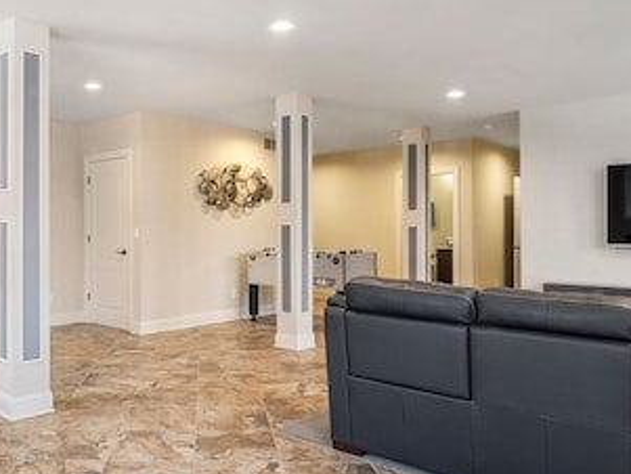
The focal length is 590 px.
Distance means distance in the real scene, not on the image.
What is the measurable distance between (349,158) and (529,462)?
307 inches

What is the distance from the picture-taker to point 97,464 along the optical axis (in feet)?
8.90

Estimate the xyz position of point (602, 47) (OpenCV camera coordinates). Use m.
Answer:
(1.96, -1.35, 4.67)

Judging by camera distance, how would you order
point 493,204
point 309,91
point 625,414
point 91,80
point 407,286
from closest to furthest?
point 625,414 < point 407,286 < point 91,80 < point 309,91 < point 493,204

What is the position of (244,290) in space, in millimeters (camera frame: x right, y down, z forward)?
(-947, 676, 7381)

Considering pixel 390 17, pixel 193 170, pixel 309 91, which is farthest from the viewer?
pixel 193 170

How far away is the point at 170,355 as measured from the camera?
201 inches

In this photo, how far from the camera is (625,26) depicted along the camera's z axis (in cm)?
421

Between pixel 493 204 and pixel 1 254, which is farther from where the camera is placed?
pixel 493 204

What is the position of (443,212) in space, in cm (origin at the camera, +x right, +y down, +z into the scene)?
(190, -38, 989)

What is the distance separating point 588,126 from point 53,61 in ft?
17.1

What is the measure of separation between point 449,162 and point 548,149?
238 cm

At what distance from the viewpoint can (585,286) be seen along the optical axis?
663 centimetres

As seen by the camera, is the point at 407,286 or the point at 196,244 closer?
the point at 407,286

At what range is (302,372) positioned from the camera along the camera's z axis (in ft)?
15.5

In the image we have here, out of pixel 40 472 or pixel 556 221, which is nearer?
pixel 40 472

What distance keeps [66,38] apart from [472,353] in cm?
307

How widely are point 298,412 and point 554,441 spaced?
161 cm

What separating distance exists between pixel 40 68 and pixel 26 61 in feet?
0.31

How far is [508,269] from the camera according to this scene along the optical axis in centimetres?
1003

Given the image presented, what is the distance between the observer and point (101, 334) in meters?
5.93

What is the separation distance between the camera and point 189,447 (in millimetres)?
2996

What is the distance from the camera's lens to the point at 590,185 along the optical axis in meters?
6.59
